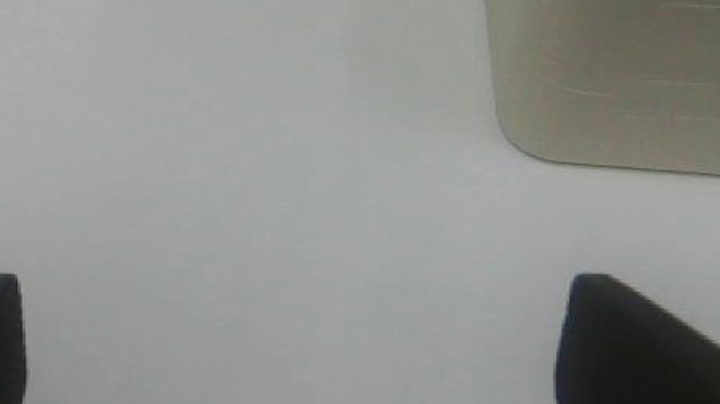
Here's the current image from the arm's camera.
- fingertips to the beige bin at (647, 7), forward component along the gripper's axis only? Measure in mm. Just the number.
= 235
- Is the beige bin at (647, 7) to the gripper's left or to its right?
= right
